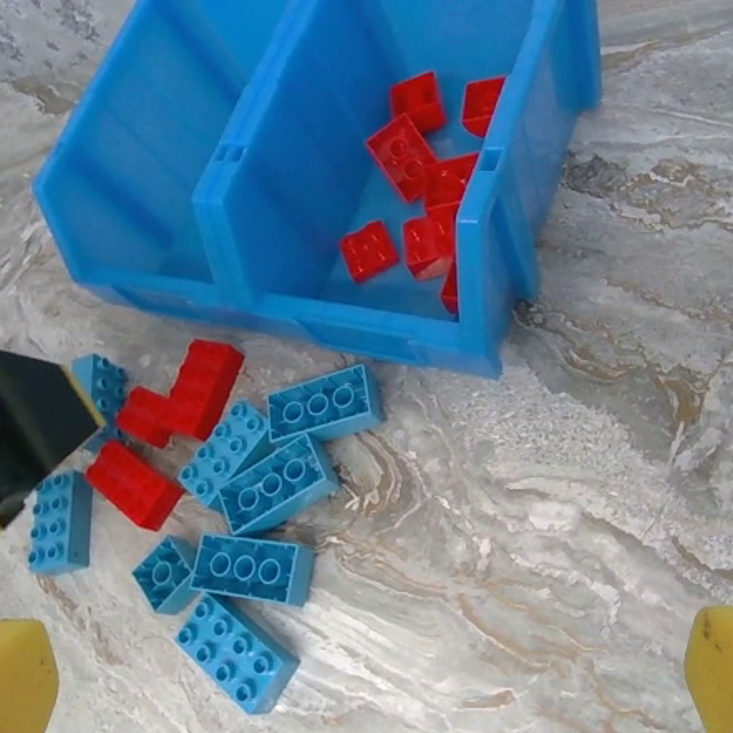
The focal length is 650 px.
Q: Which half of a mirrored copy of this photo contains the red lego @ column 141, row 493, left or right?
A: Right
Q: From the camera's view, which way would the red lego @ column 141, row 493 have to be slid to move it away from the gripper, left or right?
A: Left
